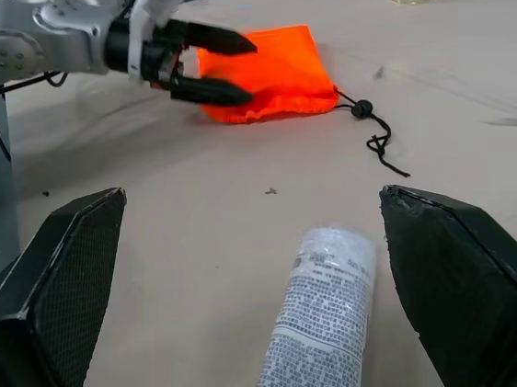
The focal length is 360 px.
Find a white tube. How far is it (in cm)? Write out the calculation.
Location: (315, 349)
Edge pixels: (283, 305), (367, 317)
Size in the image = sqrt((367 - 283)^2 + (317 - 305)^2) = 85 px
Real size: about 3.8 cm
Depth = focal length * real size / size in the image = 360 * 3.8 / 85 = 16.1 cm
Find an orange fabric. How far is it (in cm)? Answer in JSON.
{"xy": [284, 74], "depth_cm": 35.5}
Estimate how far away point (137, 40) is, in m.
0.302
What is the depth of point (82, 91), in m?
0.473
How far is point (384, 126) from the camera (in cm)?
30.1
